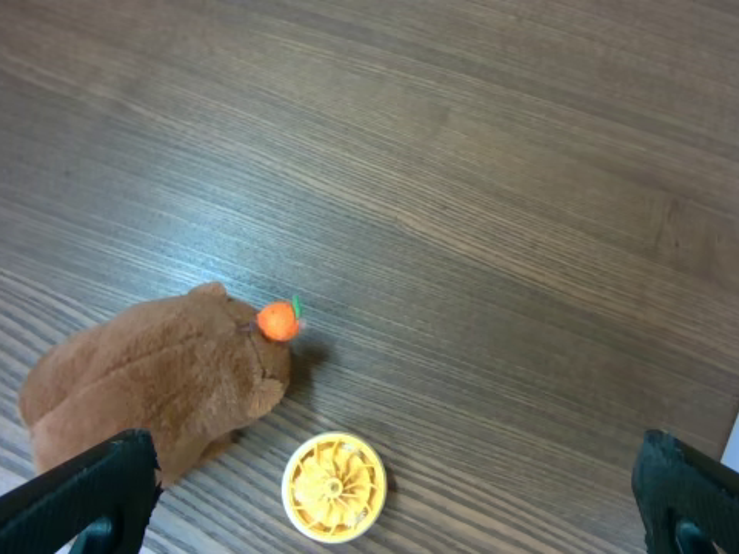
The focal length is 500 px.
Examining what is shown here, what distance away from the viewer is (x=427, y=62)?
359 mm

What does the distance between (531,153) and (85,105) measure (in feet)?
0.99

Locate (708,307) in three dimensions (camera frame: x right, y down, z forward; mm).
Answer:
(215, 19, 302)

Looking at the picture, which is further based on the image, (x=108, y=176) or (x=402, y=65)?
(x=402, y=65)

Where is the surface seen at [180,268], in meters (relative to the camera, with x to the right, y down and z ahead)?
(-0.113, -0.005, 0.306)

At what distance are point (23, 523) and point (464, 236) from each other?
0.28 m

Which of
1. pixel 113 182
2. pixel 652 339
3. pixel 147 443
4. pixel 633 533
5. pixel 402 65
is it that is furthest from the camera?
pixel 402 65

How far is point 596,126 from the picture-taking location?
344 millimetres

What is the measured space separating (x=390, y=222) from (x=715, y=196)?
22.5 cm

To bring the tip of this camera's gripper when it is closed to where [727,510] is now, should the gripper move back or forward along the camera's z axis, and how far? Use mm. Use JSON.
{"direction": "back", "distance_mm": 28}

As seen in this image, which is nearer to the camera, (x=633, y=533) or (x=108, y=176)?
(x=633, y=533)

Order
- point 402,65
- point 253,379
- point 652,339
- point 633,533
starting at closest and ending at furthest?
point 253,379 → point 633,533 → point 652,339 → point 402,65

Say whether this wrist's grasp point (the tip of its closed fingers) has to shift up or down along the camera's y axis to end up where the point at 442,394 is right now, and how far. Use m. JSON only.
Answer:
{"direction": "down", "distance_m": 0.033}

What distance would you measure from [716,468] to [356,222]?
26.0 cm

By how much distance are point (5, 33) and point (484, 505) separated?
44.3cm

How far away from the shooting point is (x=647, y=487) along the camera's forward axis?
89 millimetres

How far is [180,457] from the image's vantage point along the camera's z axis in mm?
223

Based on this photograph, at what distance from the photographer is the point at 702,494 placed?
7.2 centimetres

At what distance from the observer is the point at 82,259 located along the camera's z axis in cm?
30.8

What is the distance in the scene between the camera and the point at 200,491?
26.7 centimetres

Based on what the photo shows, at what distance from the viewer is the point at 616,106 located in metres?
0.35

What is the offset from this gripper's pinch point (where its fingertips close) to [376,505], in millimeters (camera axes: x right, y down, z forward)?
(-1, 78, 148)

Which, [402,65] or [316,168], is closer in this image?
[316,168]

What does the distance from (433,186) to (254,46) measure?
0.17 meters

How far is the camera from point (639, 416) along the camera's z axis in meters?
0.28

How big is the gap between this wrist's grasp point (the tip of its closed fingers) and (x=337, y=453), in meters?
0.17

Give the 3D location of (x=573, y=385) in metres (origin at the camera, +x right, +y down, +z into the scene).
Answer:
(0.120, 0.063, 0.286)
